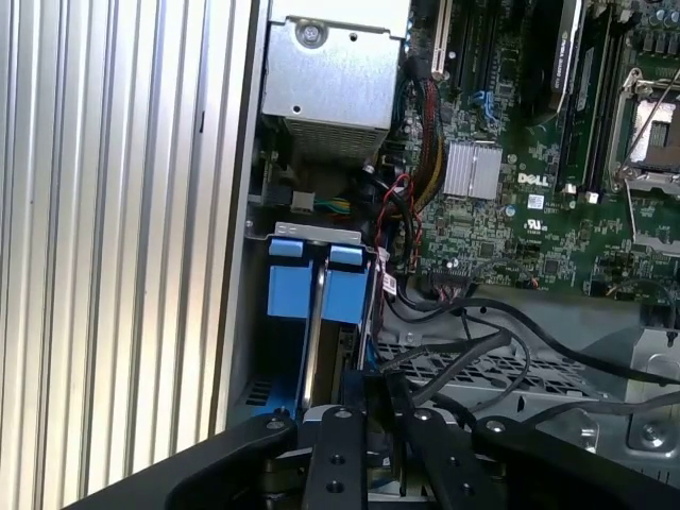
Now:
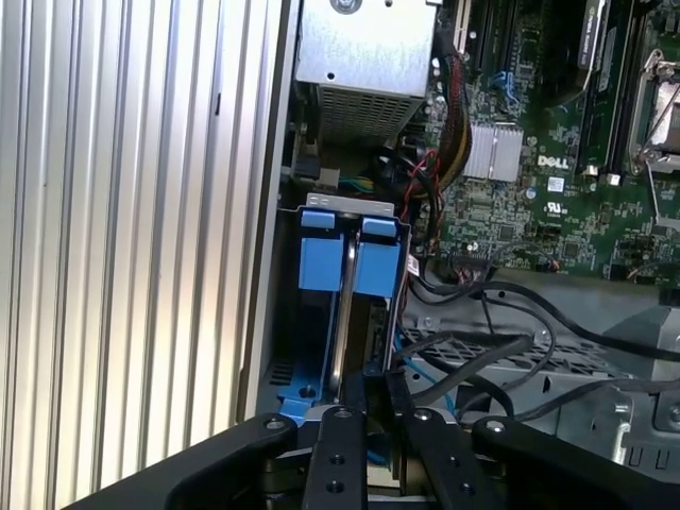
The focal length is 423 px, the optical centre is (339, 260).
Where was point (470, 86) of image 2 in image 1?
[450, 105]
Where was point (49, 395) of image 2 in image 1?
[36, 409]
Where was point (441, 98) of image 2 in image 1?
[420, 118]
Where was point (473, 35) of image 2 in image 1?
[452, 55]
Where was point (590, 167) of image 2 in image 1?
[568, 185]
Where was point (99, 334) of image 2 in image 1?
[85, 348]
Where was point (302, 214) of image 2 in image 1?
[270, 242]
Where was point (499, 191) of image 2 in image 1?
[480, 209]
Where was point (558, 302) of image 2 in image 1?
[539, 317]
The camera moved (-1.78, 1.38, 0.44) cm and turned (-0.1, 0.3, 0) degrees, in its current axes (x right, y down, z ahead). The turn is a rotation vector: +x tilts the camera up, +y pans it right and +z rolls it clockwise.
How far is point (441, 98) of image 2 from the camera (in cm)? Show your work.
Same point in image 1: (420, 118)
Lens distortion: small
With the camera's turn undone = (420, 118) rotated by (0.1, -0.3, 0) degrees = (418, 117)
Parallax in x = 418 - 441 = -23 px
Pixels from centre = 418 - 339 = 79 px
Depth = (focal length · move right - pixels from centre · move ahead) / parallax = (423 · (-1.78) - 79 · 0.44) / (-23) = (-752.94 - 34.76) / (-23) = -787.7 / (-23) = 34.2 cm
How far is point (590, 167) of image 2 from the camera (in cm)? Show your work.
Same point in image 1: (568, 185)
Lens distortion: small
With the camera's turn undone = (568, 185) rotated by (0.1, -0.3, 0) degrees = (565, 184)
Parallax in x = 565 - 590 = -25 px
Pixels from centre = 565 - 339 = 226 px
Depth = (focal length · move right - pixels from centre · move ahead) / parallax = (423 · (-1.78) - 226 · 0.44) / (-25) = (-752.94 - 99.44) / (-25) = -852.38 / (-25) = 34.1 cm
